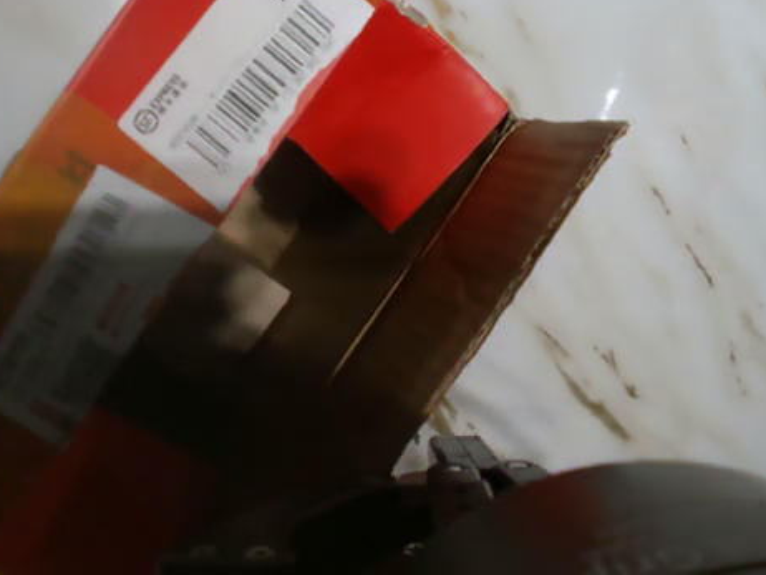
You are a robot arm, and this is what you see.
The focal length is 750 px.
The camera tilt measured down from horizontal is 67°.
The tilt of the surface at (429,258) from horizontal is 88°.
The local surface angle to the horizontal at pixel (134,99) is 21°.
